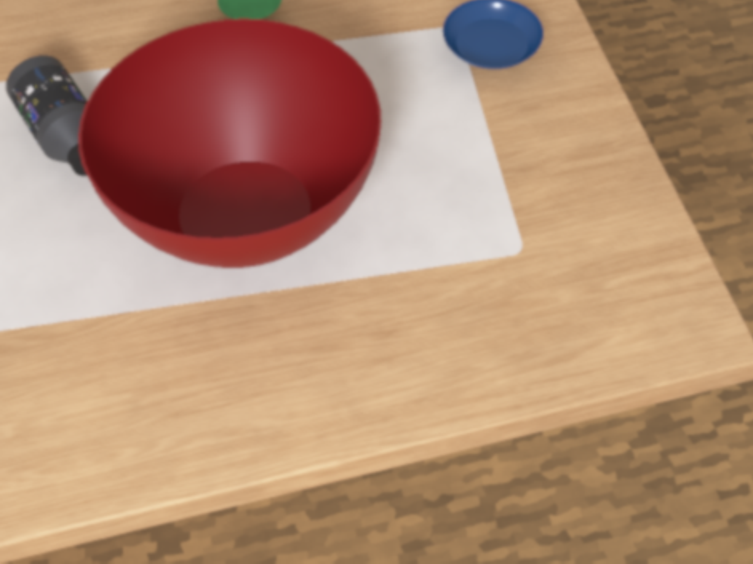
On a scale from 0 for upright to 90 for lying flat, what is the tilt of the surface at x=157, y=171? 39°
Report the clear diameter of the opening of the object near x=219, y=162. 23.6 centimetres
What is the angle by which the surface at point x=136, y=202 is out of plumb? 35°
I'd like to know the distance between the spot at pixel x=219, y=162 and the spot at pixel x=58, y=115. 14.4 centimetres
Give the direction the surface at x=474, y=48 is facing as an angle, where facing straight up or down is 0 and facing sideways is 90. 0°
